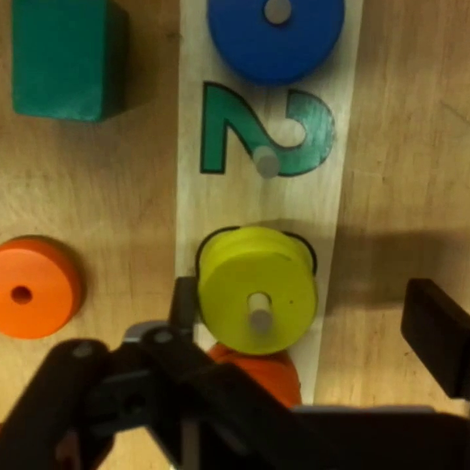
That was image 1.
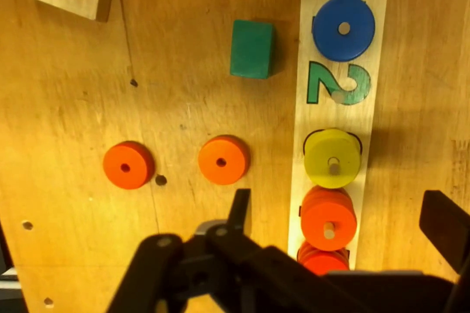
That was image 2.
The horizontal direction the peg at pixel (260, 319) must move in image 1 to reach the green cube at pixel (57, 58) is left.
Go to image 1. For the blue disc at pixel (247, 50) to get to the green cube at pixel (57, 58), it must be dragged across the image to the left.
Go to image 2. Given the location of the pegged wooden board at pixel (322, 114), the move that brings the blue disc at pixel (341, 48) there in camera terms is 1 centimeter left, 4 centimeters down and 3 centimeters forward.
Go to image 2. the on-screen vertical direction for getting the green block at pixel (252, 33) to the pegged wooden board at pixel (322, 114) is down
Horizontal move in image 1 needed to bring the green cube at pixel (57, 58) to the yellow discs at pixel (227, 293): right.
